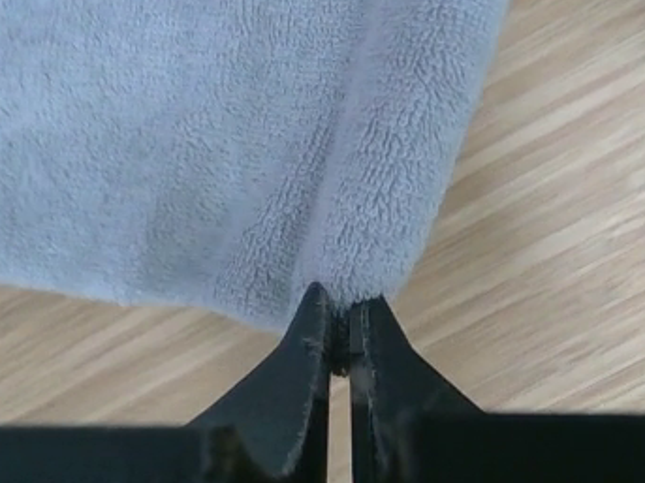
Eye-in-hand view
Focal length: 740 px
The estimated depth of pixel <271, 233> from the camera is 0.17 metres.
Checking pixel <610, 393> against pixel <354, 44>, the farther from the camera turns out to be pixel <610, 393>.
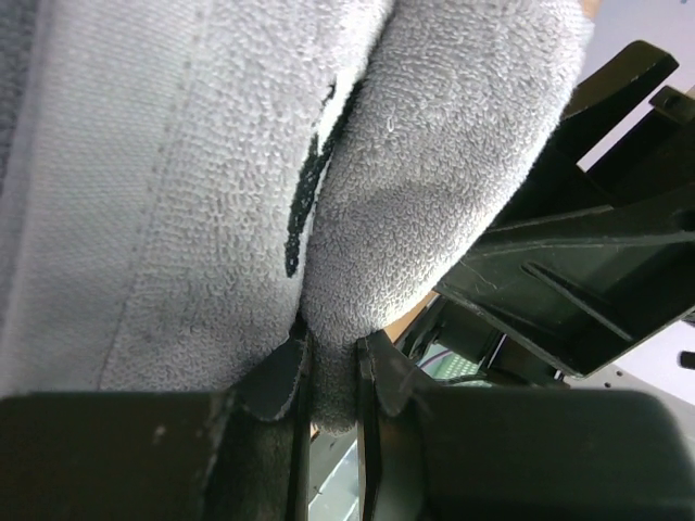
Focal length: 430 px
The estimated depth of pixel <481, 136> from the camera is 0.10 metres.
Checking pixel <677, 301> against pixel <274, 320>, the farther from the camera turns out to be pixel <677, 301>.
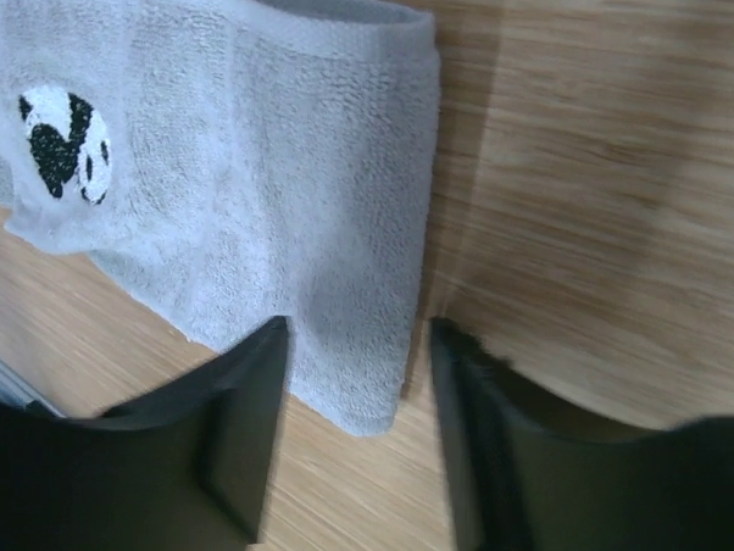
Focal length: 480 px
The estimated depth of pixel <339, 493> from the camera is 0.23 metres.
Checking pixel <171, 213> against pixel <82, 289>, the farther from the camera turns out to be pixel <82, 289>.
